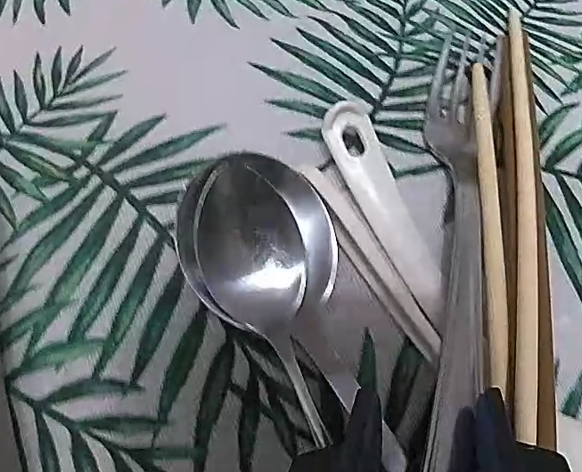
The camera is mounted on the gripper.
Operator: What's the as-the-crow-flies distance from the surface at (105, 10) to the surface at (214, 427)?
A: 25 cm
B: 18 cm
C: 35 cm
Robot: B: 18 cm
Operator: how far away is the surface at (550, 59) from the camera in this shot
A: 36 cm
B: 64 cm
C: 21 cm
D: 12 cm
Robot: C: 21 cm
Operator: What's farther from the viewpoint: the surface at (131, 469) or the surface at (564, 288)?
A: the surface at (131, 469)
B: the surface at (564, 288)
Robot: B: the surface at (564, 288)
Operator: I wonder if the surface at (105, 10) is further away from the camera than the surface at (213, 128).
A: Yes
B: No
Robot: A: Yes
Operator: Camera-to-surface at (237, 252) range?
A: 2 cm
B: 14 cm
C: 7 cm
D: 4 cm
Robot: B: 14 cm
